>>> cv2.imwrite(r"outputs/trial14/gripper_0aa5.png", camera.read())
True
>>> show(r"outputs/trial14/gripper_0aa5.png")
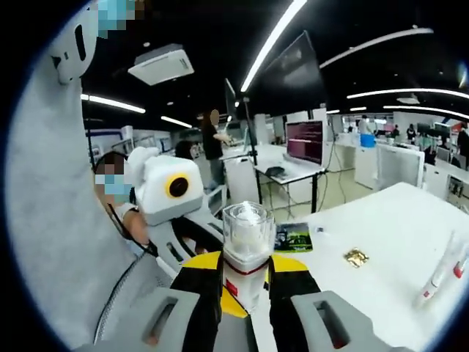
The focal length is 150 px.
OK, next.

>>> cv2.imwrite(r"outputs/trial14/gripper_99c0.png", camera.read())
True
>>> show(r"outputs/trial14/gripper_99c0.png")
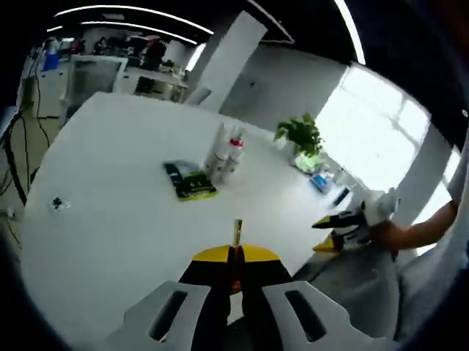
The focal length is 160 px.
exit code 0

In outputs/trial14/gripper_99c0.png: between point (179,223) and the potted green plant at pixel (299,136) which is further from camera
The potted green plant at pixel (299,136)
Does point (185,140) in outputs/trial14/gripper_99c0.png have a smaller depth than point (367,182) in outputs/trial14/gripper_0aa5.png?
Yes
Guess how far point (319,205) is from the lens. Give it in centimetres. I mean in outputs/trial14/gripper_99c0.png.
69.6 cm
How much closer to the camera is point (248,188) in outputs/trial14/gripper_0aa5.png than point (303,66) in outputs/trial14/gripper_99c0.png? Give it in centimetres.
38.4 cm
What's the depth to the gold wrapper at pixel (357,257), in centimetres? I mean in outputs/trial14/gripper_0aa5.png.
30.6 cm
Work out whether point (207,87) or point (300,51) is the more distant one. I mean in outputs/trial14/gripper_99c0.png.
Point (300,51)
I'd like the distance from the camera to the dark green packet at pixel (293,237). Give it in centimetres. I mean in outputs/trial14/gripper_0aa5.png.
45.7 cm
